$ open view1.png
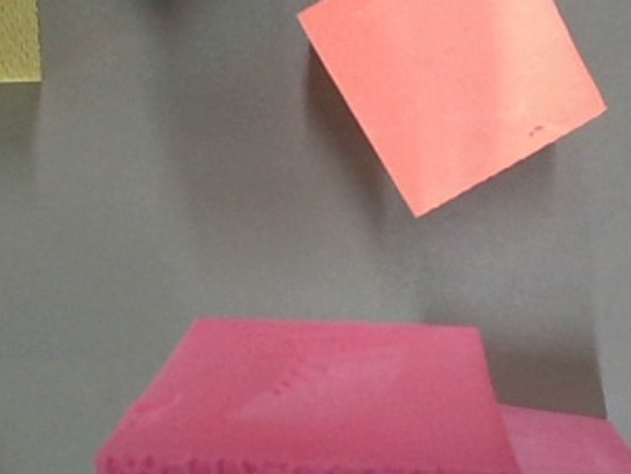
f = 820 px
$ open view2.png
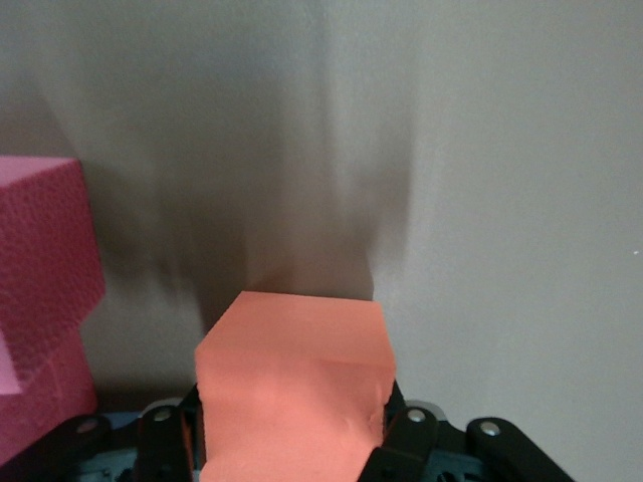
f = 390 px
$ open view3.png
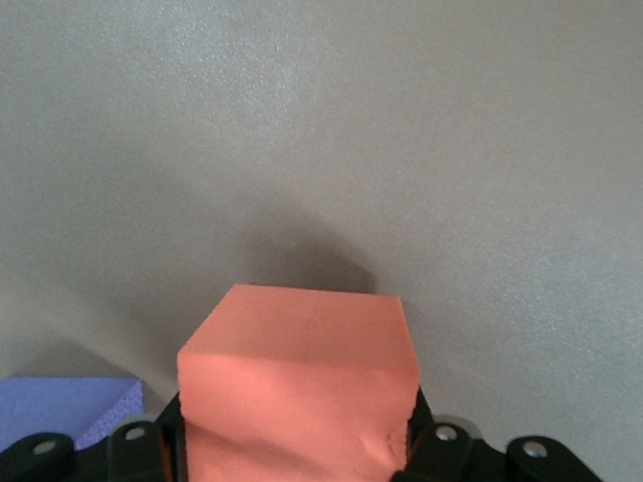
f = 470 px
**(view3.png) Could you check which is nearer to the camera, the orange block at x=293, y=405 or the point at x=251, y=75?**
orange block at x=293, y=405

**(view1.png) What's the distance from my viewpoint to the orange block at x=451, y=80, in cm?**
20.8

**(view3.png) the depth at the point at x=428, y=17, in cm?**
17.0

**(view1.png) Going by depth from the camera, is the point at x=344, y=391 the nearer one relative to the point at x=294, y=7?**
yes

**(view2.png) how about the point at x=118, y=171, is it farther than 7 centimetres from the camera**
yes

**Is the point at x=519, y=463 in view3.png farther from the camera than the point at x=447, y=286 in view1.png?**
no

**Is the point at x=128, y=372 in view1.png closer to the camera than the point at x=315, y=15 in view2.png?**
no

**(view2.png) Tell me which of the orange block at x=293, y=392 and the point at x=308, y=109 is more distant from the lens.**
point at x=308, y=109

